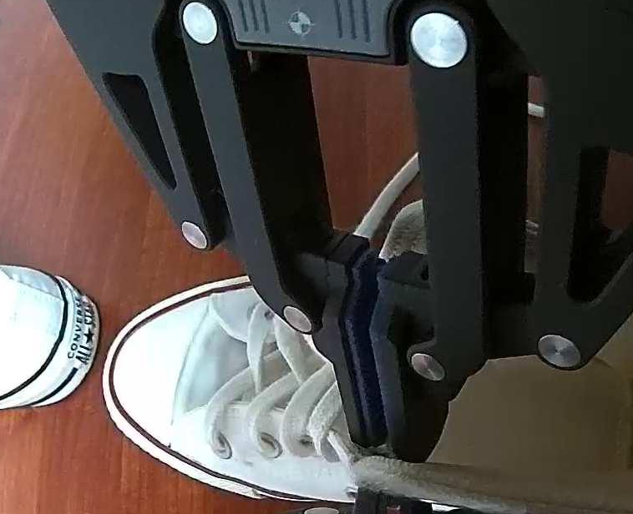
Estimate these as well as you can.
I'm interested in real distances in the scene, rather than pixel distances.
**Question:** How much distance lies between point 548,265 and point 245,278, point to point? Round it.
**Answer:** 0.19m

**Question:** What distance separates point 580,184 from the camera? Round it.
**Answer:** 0.07m

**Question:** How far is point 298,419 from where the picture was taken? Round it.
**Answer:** 0.18m

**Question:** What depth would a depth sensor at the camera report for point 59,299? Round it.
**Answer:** 0.30m

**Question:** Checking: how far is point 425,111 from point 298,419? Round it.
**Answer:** 0.12m

